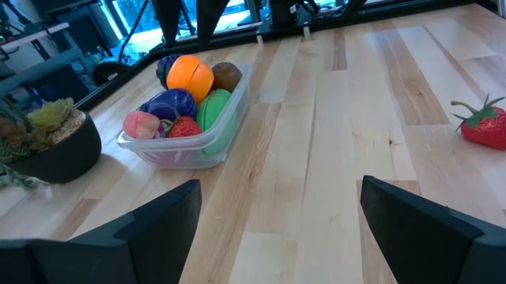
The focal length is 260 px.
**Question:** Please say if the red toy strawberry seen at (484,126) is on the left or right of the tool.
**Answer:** right

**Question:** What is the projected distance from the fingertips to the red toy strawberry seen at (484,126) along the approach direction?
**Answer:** about 3.9 inches

